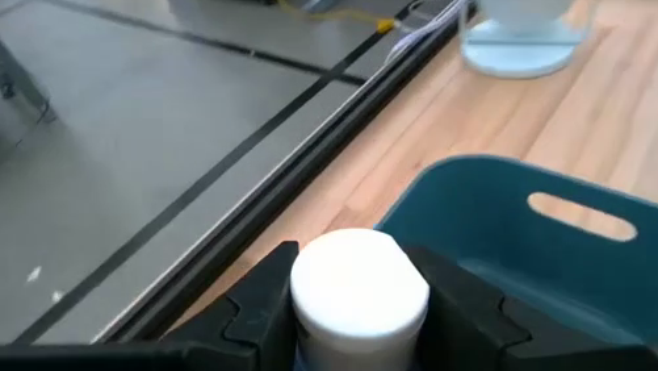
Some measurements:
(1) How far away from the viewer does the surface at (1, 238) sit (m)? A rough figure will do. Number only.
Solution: 1.6
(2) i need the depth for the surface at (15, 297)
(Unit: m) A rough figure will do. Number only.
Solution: 1.4
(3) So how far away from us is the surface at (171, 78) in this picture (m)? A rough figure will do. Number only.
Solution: 2.3
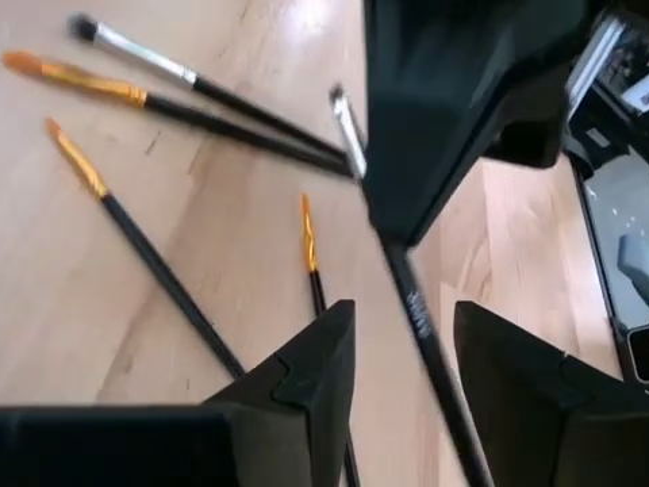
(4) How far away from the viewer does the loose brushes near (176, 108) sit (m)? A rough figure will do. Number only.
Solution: 0.2
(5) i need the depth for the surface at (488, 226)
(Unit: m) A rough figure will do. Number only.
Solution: 0.3
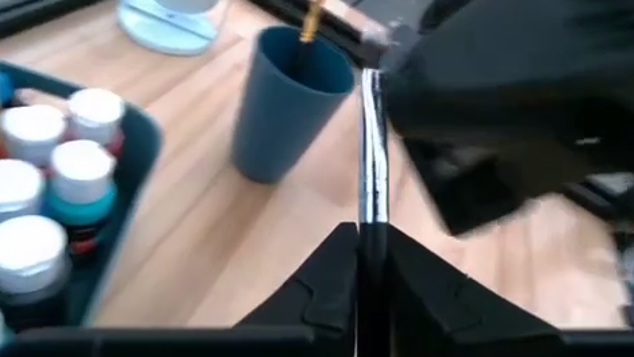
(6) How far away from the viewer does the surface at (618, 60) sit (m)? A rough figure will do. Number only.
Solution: 0.1
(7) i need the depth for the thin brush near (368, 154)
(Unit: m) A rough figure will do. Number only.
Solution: 0.1
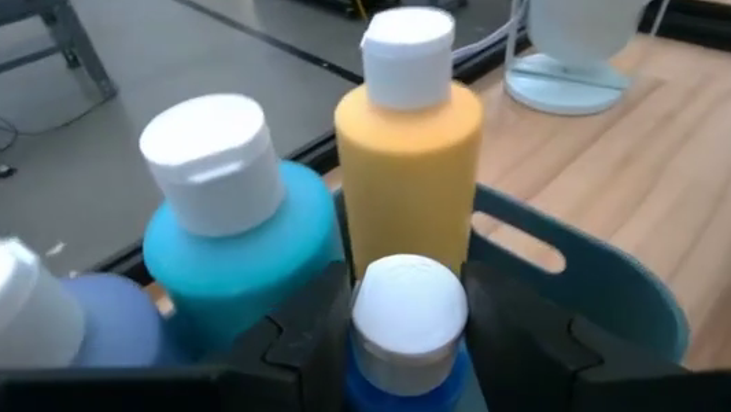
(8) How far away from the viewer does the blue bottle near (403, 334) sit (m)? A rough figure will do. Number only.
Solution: 0.1
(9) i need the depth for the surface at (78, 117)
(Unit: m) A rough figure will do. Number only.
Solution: 2.1
